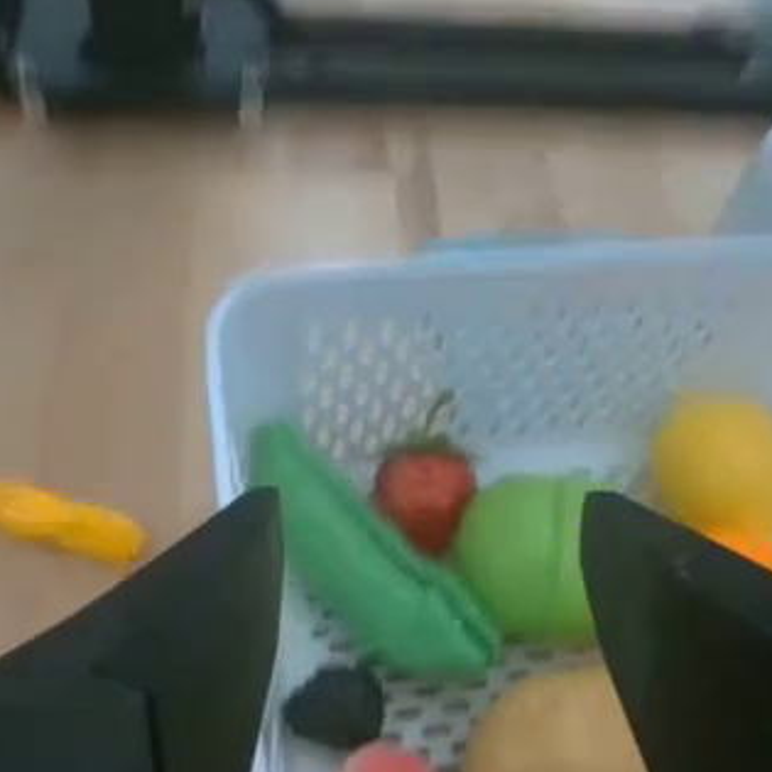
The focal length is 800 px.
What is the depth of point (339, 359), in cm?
23.8
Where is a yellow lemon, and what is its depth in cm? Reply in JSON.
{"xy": [726, 459], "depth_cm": 24.6}
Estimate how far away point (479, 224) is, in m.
0.375
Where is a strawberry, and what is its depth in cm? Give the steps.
Position in the image: (427, 484)
Edge pixels: (404, 444), (467, 502)
Apparent span = sqrt((467 - 404)^2 + (502 - 444)^2) = 86 px
Physical span: about 2.6 cm
Depth = focal length * physical span / apparent span = 800 * 2.6 / 86 = 24.2 cm
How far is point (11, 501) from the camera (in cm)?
25.2
